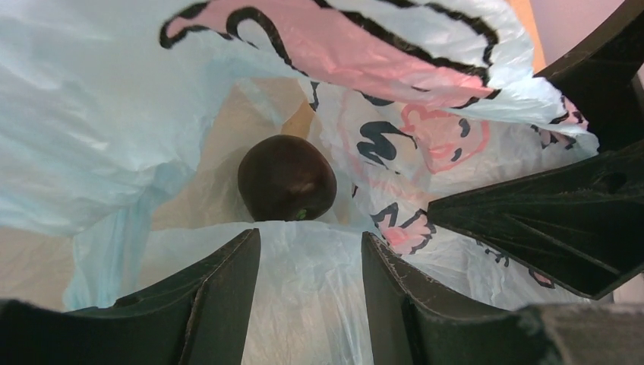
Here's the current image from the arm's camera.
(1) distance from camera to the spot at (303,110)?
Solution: 10.1 in
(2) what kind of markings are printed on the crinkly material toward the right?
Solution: it has pink shapes with bold black outlines and marks.
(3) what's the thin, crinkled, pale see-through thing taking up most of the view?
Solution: a plastic bag
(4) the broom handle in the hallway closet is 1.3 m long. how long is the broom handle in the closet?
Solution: 1.3 m
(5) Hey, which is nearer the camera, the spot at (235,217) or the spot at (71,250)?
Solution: the spot at (71,250)
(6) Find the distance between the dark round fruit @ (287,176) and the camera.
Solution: 8.2 in
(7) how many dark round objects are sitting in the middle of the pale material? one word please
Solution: one
